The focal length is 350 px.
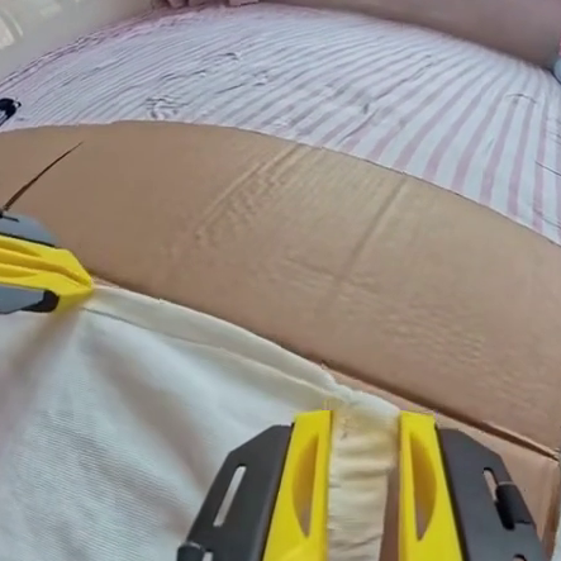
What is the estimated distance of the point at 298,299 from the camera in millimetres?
293

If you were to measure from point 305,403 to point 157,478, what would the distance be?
0.349 ft

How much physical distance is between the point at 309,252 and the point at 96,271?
203 mm

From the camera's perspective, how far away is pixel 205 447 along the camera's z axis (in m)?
0.201

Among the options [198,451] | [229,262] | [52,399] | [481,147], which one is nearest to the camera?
[198,451]

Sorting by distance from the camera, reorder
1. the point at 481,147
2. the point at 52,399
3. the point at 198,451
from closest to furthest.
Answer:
the point at 198,451 → the point at 52,399 → the point at 481,147

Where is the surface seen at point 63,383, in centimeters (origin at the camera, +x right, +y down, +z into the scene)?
(-17.1, 6.3, 25.0)

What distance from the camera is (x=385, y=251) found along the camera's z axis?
1.083 ft

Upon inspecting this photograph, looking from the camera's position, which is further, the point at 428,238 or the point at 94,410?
the point at 428,238

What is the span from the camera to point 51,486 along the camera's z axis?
7.79 inches

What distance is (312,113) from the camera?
2.011 ft

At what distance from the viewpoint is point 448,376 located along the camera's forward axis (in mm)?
239

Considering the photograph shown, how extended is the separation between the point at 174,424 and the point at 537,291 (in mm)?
349

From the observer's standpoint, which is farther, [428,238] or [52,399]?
[428,238]

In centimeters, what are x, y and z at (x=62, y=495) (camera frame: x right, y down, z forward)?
(-15.8, 12.5, 19.3)

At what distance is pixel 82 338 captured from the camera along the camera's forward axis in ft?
0.901

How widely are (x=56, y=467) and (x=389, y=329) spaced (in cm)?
26.9

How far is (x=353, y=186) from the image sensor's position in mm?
403

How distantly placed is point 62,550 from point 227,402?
0.152 meters

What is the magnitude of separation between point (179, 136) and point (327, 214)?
0.937 ft

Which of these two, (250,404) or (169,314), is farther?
(169,314)

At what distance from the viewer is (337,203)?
38.1 cm

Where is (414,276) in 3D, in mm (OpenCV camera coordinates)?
(118, -8, 308)
